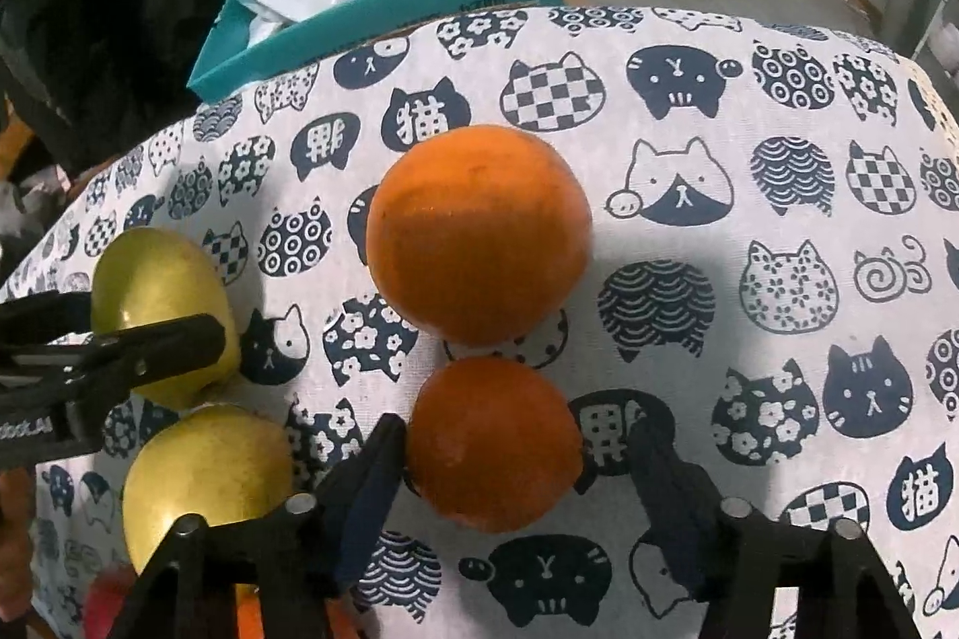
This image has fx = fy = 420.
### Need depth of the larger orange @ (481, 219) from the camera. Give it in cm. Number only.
9.5

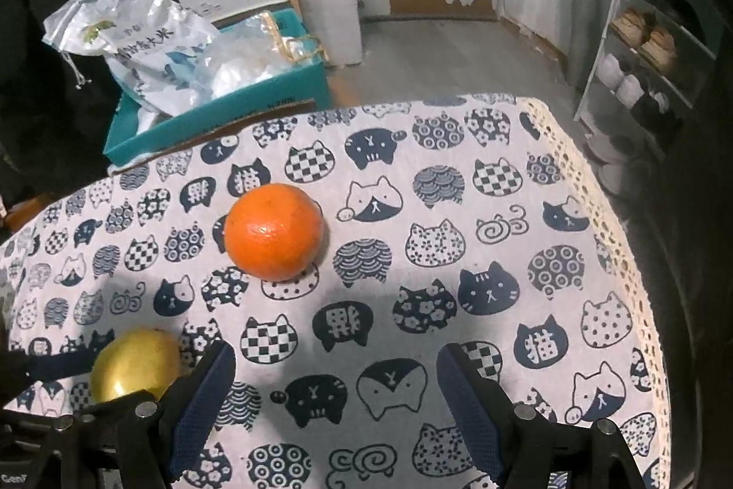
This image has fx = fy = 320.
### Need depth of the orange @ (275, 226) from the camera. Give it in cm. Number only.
18.1

